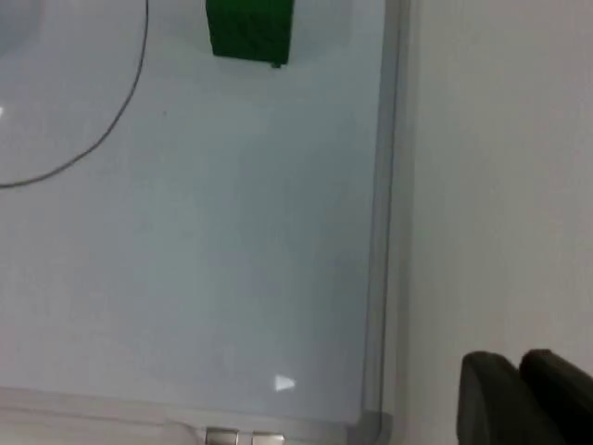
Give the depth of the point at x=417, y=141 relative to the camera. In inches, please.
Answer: about 14.0 inches
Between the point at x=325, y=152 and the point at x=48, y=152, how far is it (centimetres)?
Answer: about 16.9 centimetres
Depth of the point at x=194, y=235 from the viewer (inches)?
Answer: about 13.2 inches
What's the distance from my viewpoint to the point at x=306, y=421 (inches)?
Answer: about 12.2 inches
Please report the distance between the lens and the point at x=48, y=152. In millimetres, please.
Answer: about 346 millimetres
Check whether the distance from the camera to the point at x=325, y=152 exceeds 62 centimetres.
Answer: no
